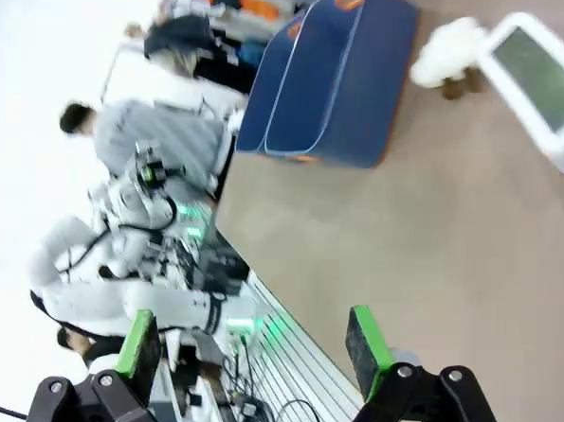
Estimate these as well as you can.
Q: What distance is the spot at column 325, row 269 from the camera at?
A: approx. 48.2 cm
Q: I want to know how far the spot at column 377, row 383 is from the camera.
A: approx. 9.4 cm
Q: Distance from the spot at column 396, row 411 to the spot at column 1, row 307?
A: approx. 514.3 cm
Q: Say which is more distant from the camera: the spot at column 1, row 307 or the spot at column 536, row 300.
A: the spot at column 1, row 307
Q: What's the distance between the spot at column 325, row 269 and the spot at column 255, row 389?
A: approx. 63.7 cm
